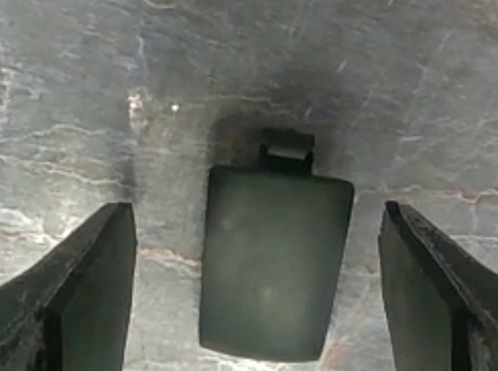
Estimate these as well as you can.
(1) gripper aperture needed for the small dark cover plate at pixel column 275, row 258, in m? No need to be exact.
Solution: 0.03m
(2) Estimate the camera's range to the small dark cover plate at pixel column 275, row 258. Answer in m. No need to be exact.
Solution: 0.16m
